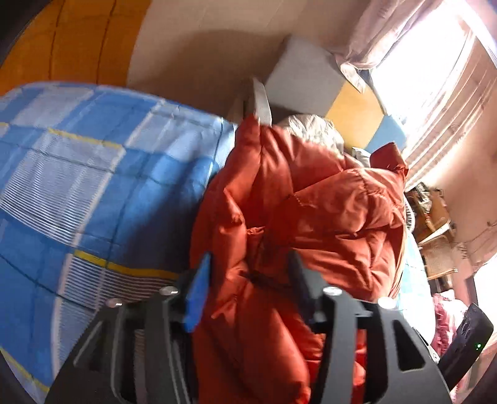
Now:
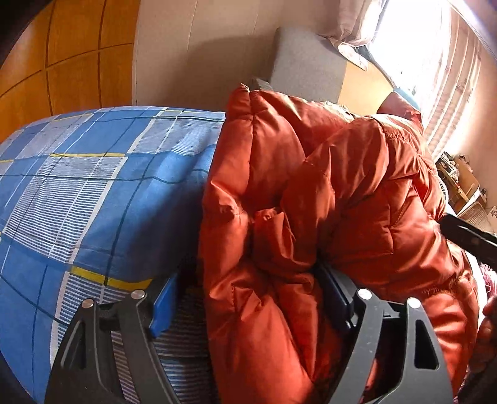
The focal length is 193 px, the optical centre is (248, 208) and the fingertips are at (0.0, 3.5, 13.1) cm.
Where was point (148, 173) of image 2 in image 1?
[144, 172]
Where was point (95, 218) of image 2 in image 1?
[95, 207]
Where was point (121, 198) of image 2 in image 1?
[120, 192]
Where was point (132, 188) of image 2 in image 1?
[130, 184]
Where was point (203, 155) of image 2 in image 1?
[196, 166]
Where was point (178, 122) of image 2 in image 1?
[174, 121]
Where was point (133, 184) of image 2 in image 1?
[130, 180]
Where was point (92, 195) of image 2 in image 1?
[91, 184]
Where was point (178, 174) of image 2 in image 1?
[171, 179]
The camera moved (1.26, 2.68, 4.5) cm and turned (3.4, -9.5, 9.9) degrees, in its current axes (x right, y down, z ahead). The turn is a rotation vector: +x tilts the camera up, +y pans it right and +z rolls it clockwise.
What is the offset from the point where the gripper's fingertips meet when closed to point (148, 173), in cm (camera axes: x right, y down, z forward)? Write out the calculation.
Same point in image 1: (144, 172)
Lens distortion: too large to triangulate
Depth by eye ≈ 19.4 cm
Right of the camera ≈ -11.2 cm
Down from the camera ≈ -3.9 cm
From the fingertips = (right, down, depth) - fingertips = (-11.2, -3.9, 19.4) - (0.0, 3.5, 13.1) = (-11.2, -7.4, 6.3) cm
If I closed now, would that point be between the fingertips? no
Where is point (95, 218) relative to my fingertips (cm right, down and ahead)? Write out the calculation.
Same point in image 1: (95, 207)
Lens distortion: noticeable, but triangulation still works here
Corrected for the turn = (95, 207) rotated by (-3.4, 9.5, -9.9) degrees = (143, 239)
Parallax in x = 143 - 95 = 48 px
Pixels from centre = 143 - 248 = -105 px
Depth = (focal length * move right - pixels from centre * move ahead) / parallax = (193 * 1.26 - (-105) * 4.5) / 48 = (243.18 - (-472.5)) / 48 = 715.68 / 48 = 14.9 cm
Right of the camera ≈ -15.5 cm
Down from the camera ≈ 1.0 cm
From the fingertips = (right, down, depth) - fingertips = (-15.5, 1.0, 14.9) - (0.0, 3.5, 13.1) = (-15.5, -2.5, 1.8) cm
If I closed now, would that point be between the fingertips? no
